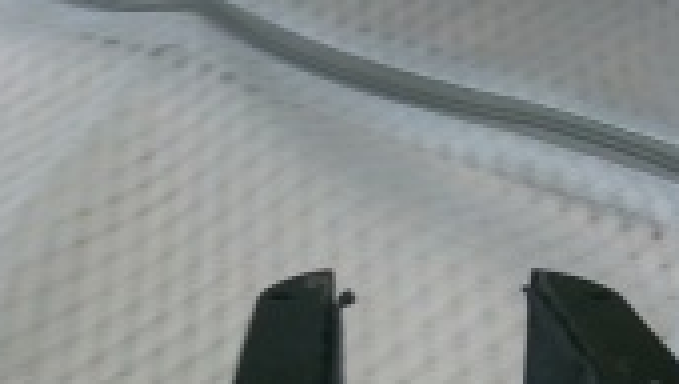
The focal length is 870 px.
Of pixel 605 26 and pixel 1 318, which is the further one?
pixel 605 26

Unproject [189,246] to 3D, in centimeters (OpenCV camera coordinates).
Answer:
(-3.3, 1.2, 19.3)

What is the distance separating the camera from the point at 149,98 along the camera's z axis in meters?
0.225

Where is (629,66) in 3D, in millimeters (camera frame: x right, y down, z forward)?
(77, -33, 233)

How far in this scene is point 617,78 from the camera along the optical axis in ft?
0.754

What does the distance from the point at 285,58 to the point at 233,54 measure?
0.014m

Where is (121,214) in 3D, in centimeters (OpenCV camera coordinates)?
(-5.0, 0.5, 19.9)

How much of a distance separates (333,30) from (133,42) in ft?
0.178

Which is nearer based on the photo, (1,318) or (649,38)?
(1,318)

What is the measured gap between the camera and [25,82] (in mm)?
229

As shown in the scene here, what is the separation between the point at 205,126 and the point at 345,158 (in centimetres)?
3.6

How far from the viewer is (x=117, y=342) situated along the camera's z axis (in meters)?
0.177

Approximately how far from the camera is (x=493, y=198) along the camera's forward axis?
203mm

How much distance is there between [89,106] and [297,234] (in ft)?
0.221

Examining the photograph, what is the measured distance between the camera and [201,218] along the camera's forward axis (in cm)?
19.8

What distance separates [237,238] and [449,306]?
1.96 inches

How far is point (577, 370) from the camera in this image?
3.18 inches

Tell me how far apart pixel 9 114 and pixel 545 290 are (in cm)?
16.5

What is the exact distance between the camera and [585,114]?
22.1 cm

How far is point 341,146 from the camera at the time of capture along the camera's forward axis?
0.704 ft
